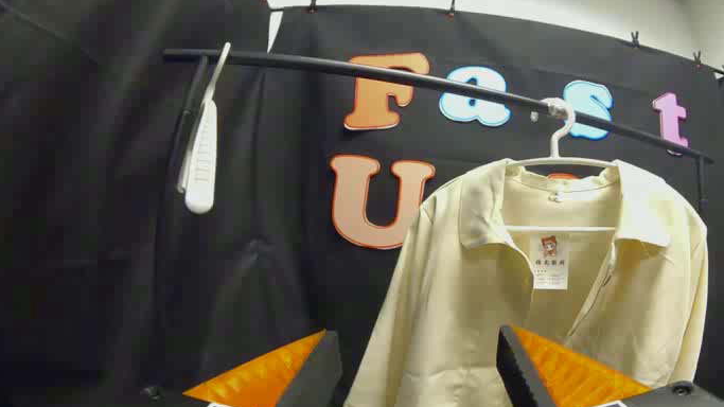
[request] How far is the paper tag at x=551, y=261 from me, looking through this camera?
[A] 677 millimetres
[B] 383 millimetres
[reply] [B]
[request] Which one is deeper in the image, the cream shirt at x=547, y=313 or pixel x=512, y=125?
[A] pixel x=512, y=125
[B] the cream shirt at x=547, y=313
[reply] [A]
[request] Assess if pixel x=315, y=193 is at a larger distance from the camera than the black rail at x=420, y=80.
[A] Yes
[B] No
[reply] [A]
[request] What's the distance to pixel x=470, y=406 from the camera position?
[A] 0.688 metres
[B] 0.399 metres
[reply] [B]
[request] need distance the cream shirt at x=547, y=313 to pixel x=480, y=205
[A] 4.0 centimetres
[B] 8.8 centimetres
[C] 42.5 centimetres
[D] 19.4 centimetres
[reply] [D]
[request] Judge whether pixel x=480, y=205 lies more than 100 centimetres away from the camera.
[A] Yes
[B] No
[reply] [B]
